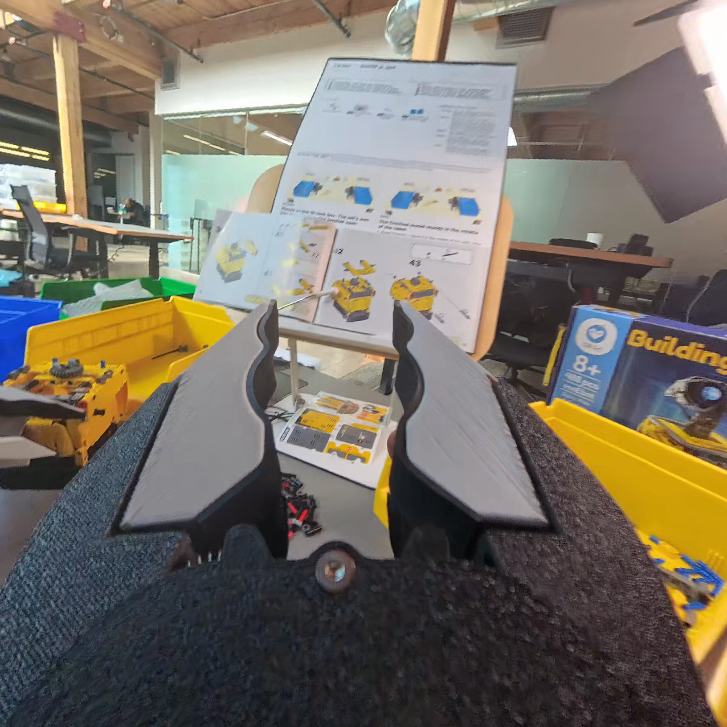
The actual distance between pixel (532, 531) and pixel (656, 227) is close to 3.87 m.
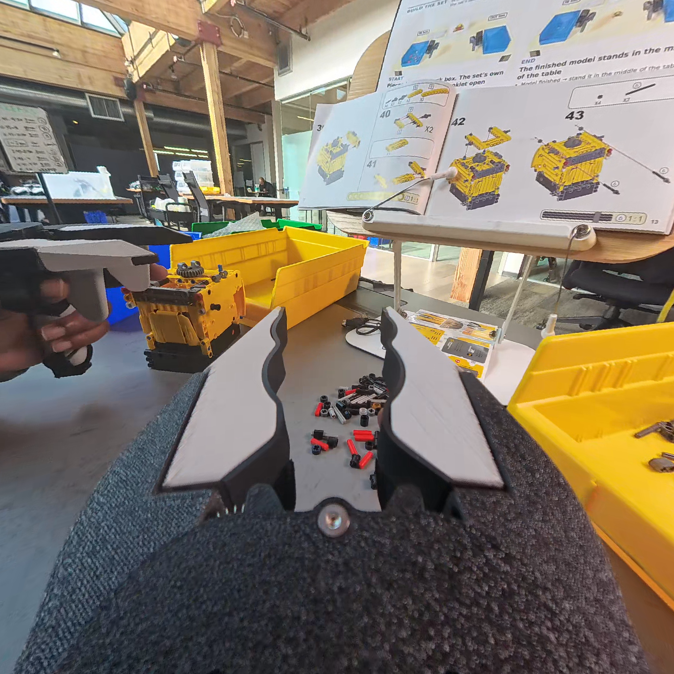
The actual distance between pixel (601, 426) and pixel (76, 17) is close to 8.83 m.
